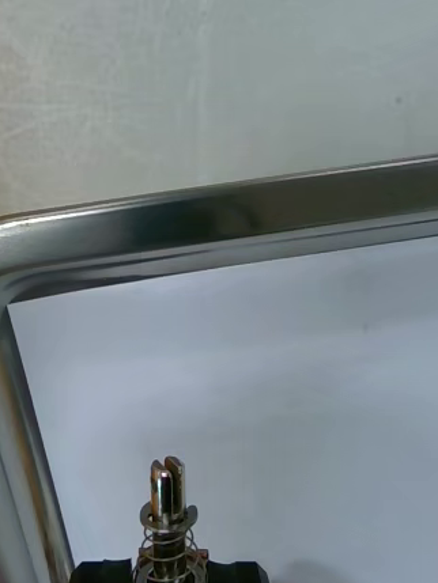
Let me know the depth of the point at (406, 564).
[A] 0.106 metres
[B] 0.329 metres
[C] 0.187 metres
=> C
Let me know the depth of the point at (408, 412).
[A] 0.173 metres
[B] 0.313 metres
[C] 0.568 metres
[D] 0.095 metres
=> A
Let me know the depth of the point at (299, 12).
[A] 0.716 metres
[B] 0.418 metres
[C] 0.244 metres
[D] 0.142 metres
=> D
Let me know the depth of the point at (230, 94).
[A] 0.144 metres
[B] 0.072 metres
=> A
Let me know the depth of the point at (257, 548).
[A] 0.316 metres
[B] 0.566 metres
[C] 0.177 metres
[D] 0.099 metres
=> C
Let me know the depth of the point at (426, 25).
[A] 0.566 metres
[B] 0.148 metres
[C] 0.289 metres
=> B
